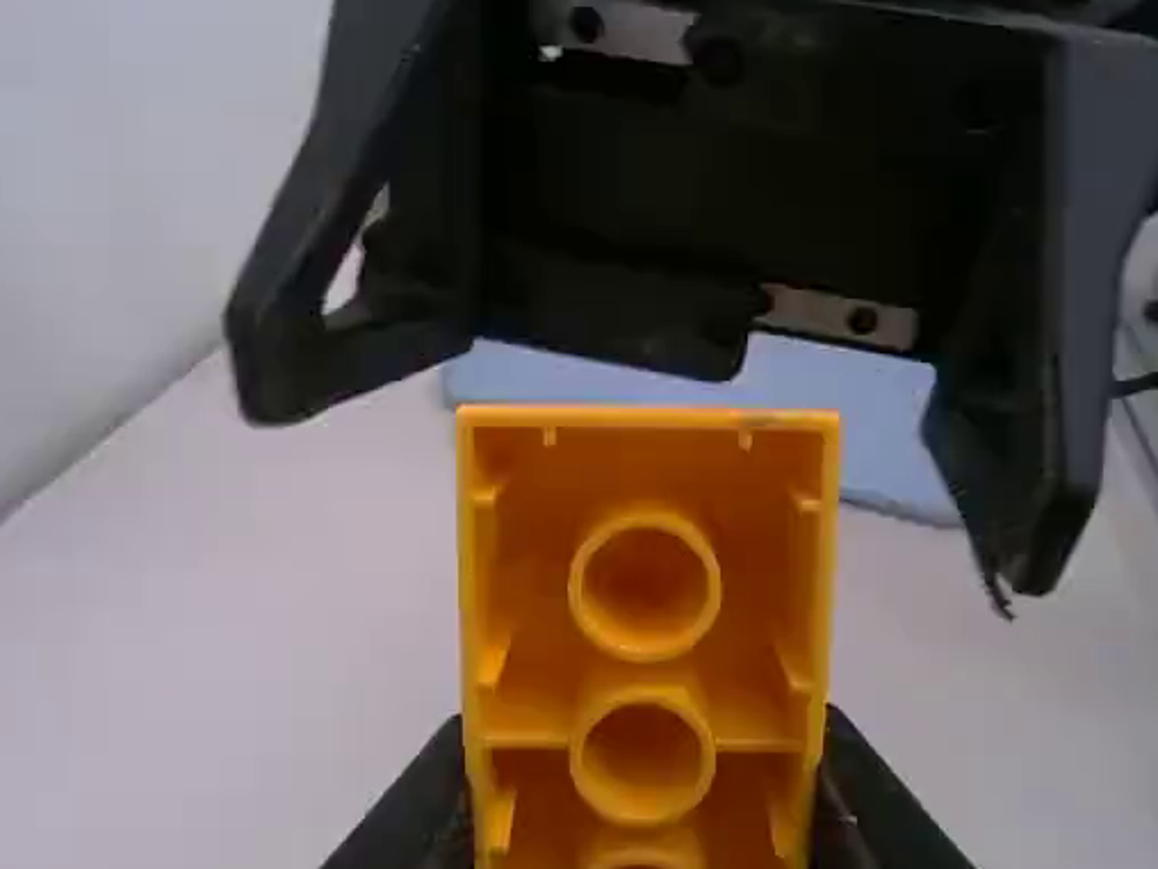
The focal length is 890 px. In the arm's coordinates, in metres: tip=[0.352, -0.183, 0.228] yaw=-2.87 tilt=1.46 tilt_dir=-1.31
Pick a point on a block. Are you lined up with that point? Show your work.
Block: at (648, 546)
Spot straight below the gripper: (644, 758)
Error right in the picture ≈ -0.001 m
Error up in the picture ≈ 0.003 m
Picture right, in the arm's axes = (cos(yaw), sin(yaw)) = (cos(-2.87), sin(-2.87)) = (-0.963, -0.268)
Picture up, in the arm's axes = (-sin(yaw), cos(yaw)) = (0.268, -0.963)
Move = error right × picture right + error up × picture up = -0.001 × (-0.963, -0.268) + 0.003 × (0.268, -0.963) = (0.002, -0.003) m
New position = tip + move = (0.352, -0.183) + (0.002, -0.003) = (0.354, -0.186) m
Length of the move = √(0.002² + (-0.003)²) = 0.004 m
Lined up (within 0.02 m)? 0.004 < 0.02, so yes
